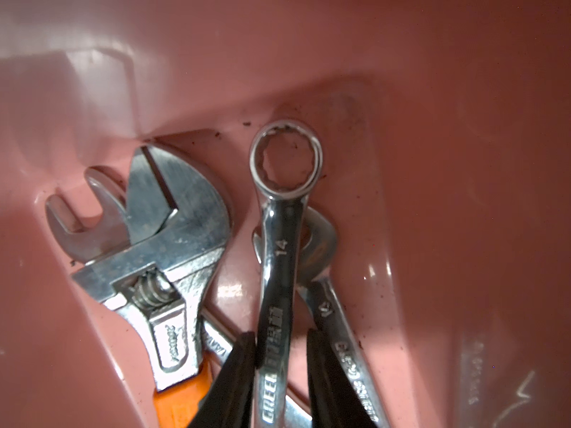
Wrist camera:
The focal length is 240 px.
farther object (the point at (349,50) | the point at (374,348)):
point at (374,348)
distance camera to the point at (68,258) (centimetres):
10
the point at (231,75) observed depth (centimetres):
8
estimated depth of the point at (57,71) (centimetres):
8
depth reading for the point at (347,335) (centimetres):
9
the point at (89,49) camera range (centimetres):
7
